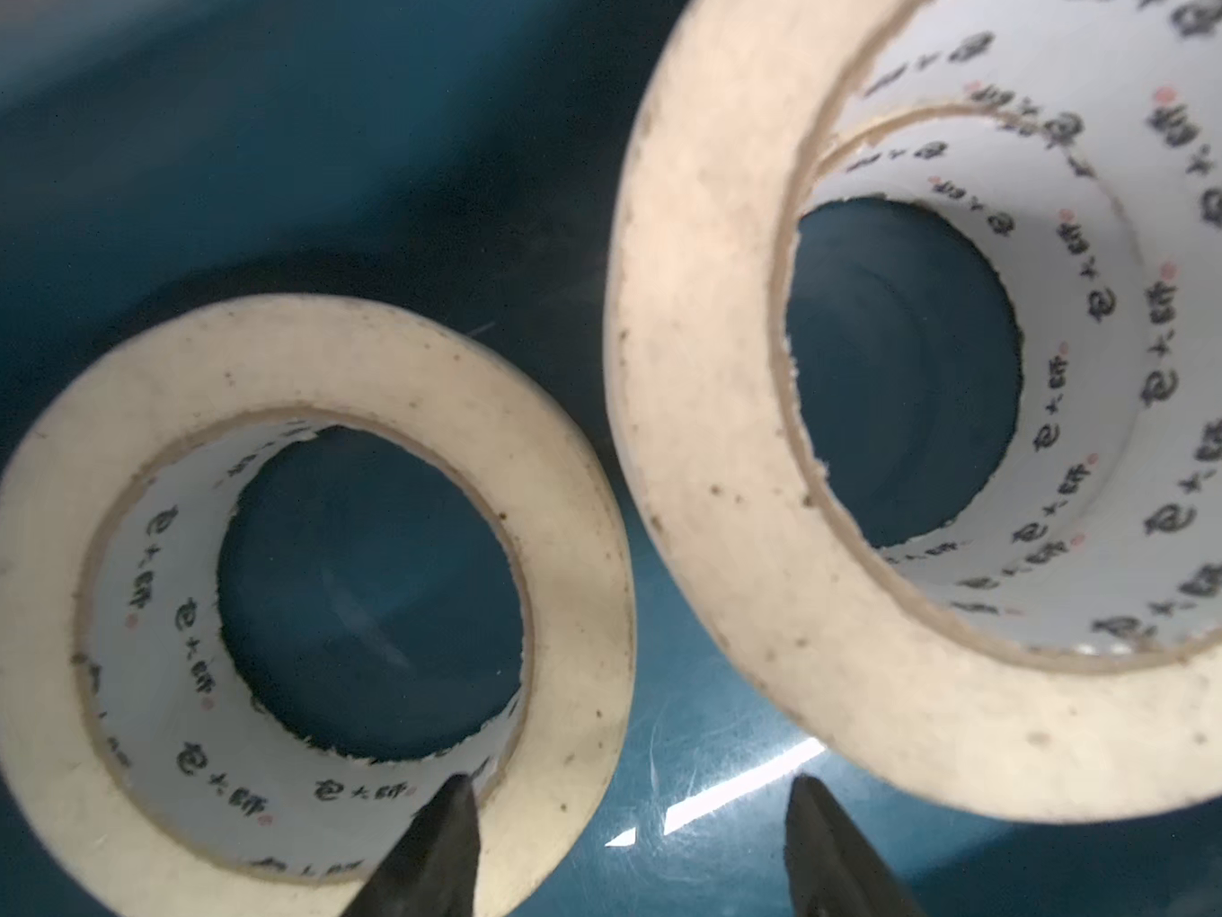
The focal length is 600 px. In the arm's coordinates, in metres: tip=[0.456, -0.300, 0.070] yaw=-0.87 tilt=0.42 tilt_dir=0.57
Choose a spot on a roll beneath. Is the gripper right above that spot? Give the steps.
Roll beneath: pixel (211, 824)
Spot straight below the gripper: (620, 757)
Offset right in the picture ≈ -0.078 m
Offset up in the picture ≈ -0.014 m
Picture right, in the arm's axes = (cos(yaw), sin(yaw)) = (cos(-0.87), sin(-0.87)) = (0.645, -0.764)
Picture up, in the arm's axes = (-sin(yaw), cos(yaw)) = (0.764, 0.645)
Move = offset right · picture right + offset up · picture up = -0.078 · (0.645, -0.764) + (-0.014) · (0.764, 0.645) = (-0.061, 0.051) m
New position = tip + move = (0.456, -0.300) + (-0.061, 0.051) = (0.395, -0.249) m
Length of the move = √((-0.061)² + 0.051²) = 0.080 m
Lined up (within 0.02 m)? 0.080 ≥ 0.02, so no
